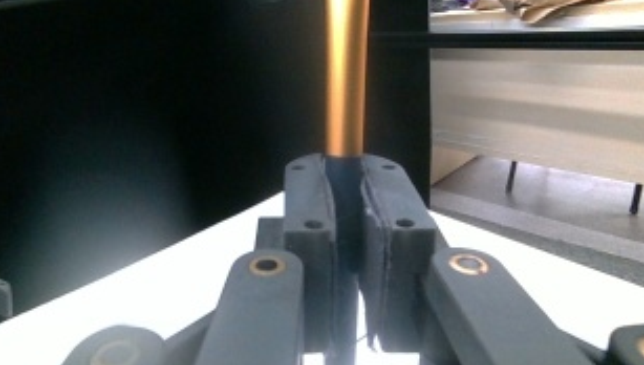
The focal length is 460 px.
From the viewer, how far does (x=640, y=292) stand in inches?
15.22

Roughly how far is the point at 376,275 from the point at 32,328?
468mm

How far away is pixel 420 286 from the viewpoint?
0.257 feet

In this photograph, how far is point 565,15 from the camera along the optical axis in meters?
1.22

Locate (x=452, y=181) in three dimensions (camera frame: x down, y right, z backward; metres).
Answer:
(-0.006, 0.558, -1.994)

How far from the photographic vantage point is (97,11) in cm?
109.2

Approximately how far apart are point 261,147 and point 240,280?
144.5 centimetres

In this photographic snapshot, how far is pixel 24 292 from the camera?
113.1 cm

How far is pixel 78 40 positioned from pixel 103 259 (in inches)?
23.02

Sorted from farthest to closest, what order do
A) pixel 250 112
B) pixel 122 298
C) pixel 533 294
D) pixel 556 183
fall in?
1. pixel 556 183
2. pixel 250 112
3. pixel 122 298
4. pixel 533 294

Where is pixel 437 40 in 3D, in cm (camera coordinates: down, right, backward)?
(-36.9, 29.9, -118.6)

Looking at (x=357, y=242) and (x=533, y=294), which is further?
(x=533, y=294)

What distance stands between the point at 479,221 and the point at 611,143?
50.9cm

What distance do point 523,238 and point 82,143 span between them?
54.09 inches

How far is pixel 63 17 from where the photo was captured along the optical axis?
1.04 metres

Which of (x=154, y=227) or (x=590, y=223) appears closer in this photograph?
(x=154, y=227)

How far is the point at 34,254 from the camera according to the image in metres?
1.12

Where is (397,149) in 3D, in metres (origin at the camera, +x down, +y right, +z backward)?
(-0.098, 0.225, -1.378)

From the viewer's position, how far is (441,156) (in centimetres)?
198.5

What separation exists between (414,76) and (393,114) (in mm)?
123

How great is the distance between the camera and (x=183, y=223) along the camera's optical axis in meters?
1.37

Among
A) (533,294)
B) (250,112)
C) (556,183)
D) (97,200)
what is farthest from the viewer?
(556,183)
